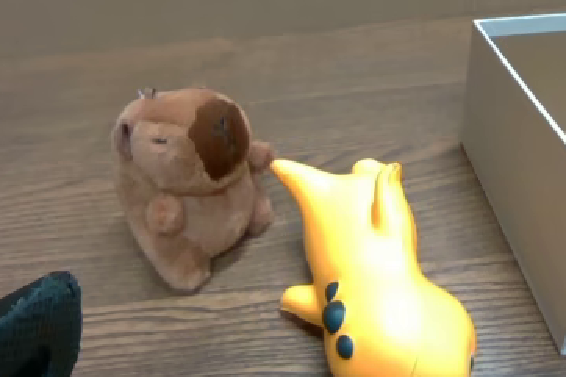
What is the depth gap between the gripper fingertips and the yellow toy near (397, 323), along the approach direction only in centimetres? Answer: 7.4
What is the depth gap between the gripper fingertips and the brown plush toy near (193, 158), along the approach direction only in centimetres? Answer: 15.2
Left/right offset of the brown plush toy near (193, 158) with respect to the end effector in centimetres? Use signs: + is right. Answer: -7.2
If you want to line up with the yellow toy near (397, 323), is it a left or a right move? Answer: right
Tell me the up/down offset of the yellow toy near (397, 323) relative to the end effector's line of sight in the wrist image. I need it in centimetres. Count up as positive. Answer: -8.8
